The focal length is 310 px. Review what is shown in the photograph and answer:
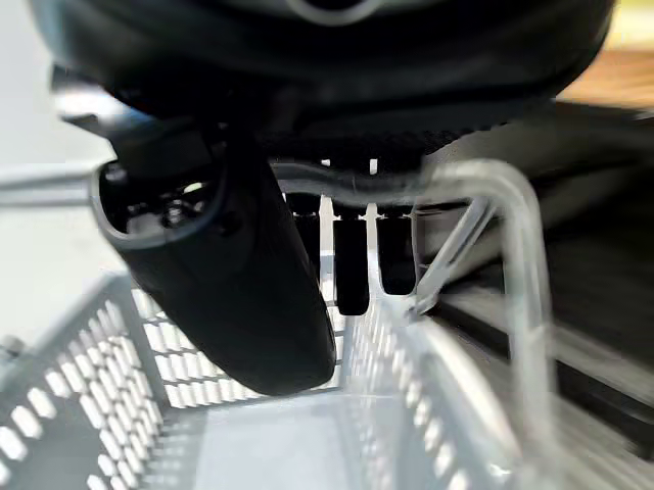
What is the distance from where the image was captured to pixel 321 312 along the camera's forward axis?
0.257 ft

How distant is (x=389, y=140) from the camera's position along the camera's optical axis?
0.234 feet

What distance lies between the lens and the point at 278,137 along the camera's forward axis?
0.06 m

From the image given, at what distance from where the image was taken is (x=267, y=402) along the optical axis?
1.325 ft

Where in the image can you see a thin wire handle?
(512, 255)

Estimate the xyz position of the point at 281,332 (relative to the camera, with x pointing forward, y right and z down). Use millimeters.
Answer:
(69, -10, 18)

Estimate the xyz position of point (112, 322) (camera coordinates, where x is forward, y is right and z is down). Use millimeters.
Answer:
(290, -201, 64)

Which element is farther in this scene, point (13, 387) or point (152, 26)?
point (13, 387)

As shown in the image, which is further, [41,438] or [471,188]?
[41,438]

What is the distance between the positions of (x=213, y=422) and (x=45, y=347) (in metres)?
0.23

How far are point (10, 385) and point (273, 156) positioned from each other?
0.25m

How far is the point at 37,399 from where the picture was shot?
21.1 centimetres

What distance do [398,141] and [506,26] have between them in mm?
29

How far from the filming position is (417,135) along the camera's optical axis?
6.8 cm

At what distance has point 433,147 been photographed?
0.08m

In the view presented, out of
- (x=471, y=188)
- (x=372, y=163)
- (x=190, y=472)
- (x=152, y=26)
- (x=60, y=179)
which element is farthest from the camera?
(x=190, y=472)

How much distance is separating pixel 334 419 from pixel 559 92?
0.37 metres

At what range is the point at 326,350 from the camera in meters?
0.08
